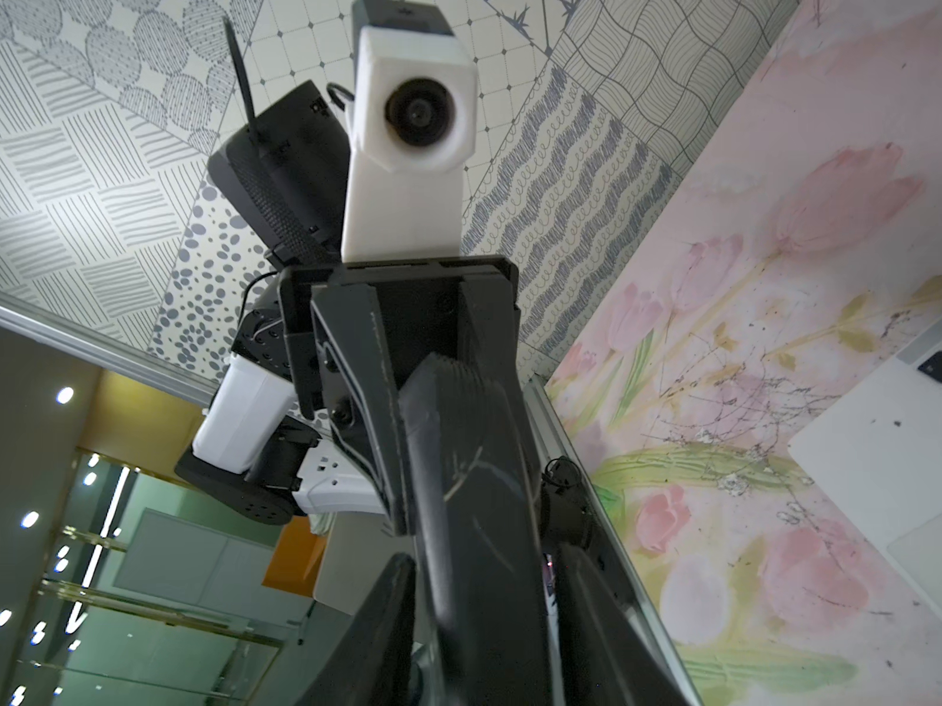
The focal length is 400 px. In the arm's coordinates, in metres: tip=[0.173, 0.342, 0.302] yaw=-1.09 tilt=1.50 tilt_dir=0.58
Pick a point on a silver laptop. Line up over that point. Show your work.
Silver laptop: at (928, 452)
Spot straight below the gripper: below the picture
Offset right in the picture ≈ 0.083 m
Offset up in the picture ≈ 0.122 m
Picture right, in the arm's axes = (cos(yaw), sin(yaw)) = (cos(-1.09), sin(-1.09)) = (0.462, -0.887)
Picture up, in the arm's axes = (-sin(yaw), cos(yaw)) = (0.887, 0.462)
Move = offset right * picture right + offset up * picture up = 0.083 * (0.462, -0.887) + 0.122 * (0.887, 0.462) = (0.147, -0.017) m
Goal = tip + move = (0.173, 0.342) + (0.147, -0.017) = (0.320, 0.325) m
Length of the move = sqrt(0.147^2 + (-0.017)^2) = 0.148 m
Lined up before the move (within 0.02 m)? 0.148 >= 0.02, so no
